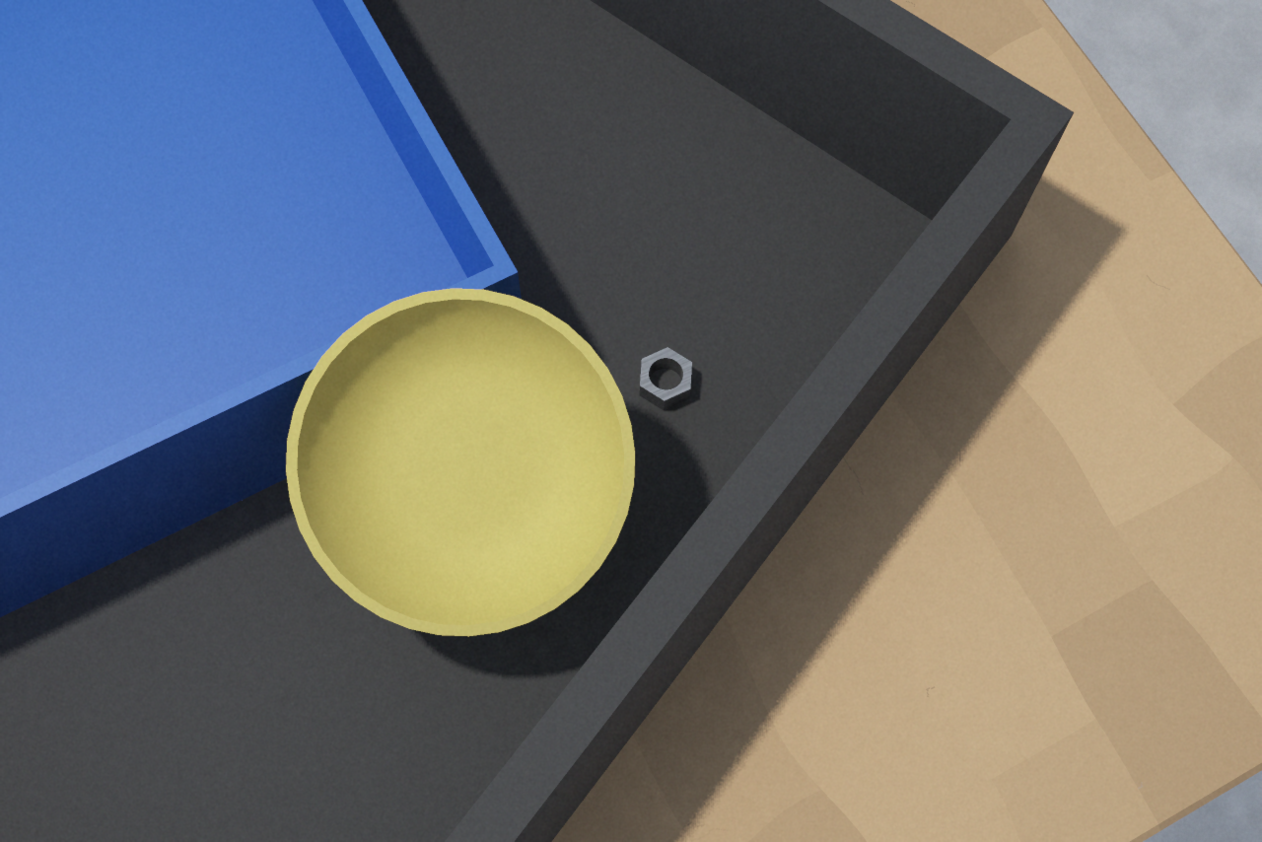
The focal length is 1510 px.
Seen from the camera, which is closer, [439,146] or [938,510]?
[439,146]

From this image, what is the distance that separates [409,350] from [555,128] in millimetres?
128

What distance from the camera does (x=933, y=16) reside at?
1.778 ft

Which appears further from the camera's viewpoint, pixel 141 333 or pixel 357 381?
pixel 141 333

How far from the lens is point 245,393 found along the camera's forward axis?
416mm

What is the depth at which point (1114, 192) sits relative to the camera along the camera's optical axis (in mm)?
516

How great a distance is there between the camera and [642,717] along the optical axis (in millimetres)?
441

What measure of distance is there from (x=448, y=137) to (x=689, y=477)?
0.484ft

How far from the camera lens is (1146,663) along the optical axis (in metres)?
0.457

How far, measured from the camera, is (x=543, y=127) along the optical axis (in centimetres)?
52.0

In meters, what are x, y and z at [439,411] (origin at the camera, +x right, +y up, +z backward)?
(-0.055, 0.003, -0.434)

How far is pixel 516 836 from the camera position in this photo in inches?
14.34

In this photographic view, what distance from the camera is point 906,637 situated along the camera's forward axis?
1.507ft

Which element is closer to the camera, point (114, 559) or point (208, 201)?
point (114, 559)

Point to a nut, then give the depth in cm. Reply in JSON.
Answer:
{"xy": [670, 363], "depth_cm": 48.3}

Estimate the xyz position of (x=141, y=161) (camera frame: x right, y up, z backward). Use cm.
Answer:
(-16.5, 8.8, -51.1)

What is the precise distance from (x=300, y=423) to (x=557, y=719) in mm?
110

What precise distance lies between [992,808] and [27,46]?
0.408 m
